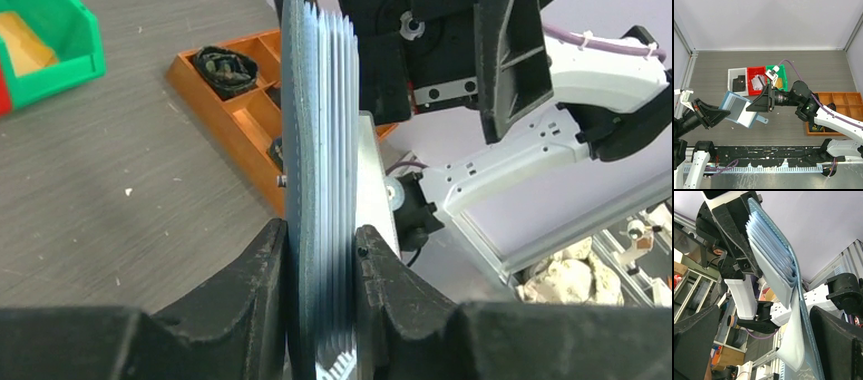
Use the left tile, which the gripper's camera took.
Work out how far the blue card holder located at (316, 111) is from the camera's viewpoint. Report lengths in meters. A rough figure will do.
0.12 m

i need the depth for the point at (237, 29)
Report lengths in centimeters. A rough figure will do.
81 cm

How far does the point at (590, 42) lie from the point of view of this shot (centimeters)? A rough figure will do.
43 cm

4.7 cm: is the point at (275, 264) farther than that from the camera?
yes

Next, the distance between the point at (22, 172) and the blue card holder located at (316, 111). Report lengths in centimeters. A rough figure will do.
46 cm

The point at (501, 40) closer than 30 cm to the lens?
yes

